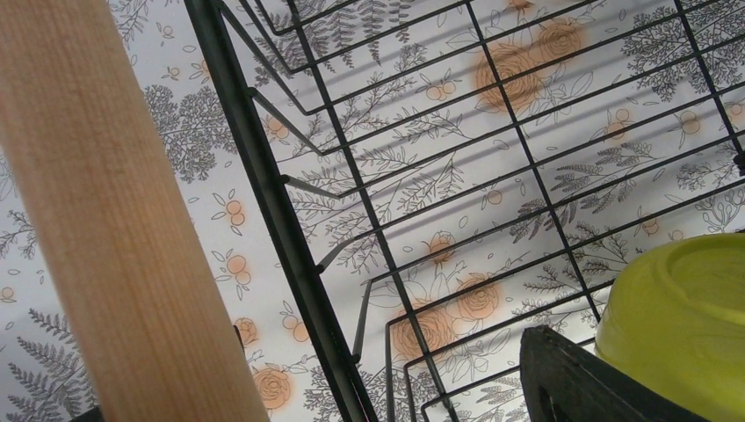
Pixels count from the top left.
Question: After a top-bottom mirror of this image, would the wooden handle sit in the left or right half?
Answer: left

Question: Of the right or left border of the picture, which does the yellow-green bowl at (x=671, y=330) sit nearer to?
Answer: right

